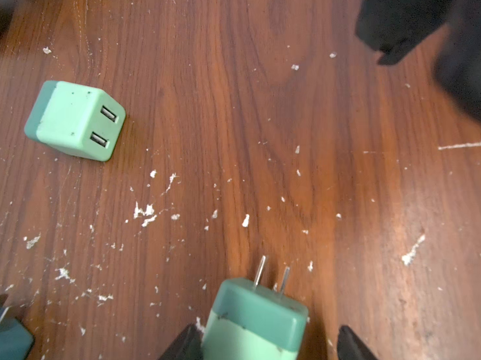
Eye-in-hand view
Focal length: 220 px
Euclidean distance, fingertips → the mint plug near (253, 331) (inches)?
0.2
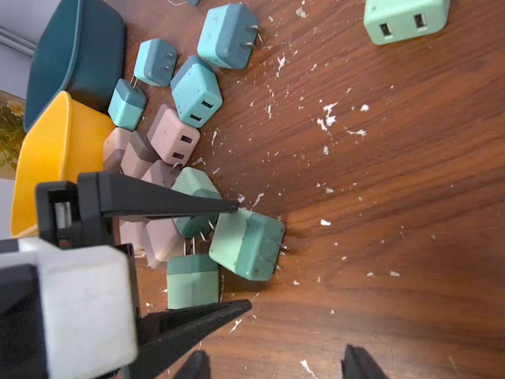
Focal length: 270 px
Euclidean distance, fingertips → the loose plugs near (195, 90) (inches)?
9.1
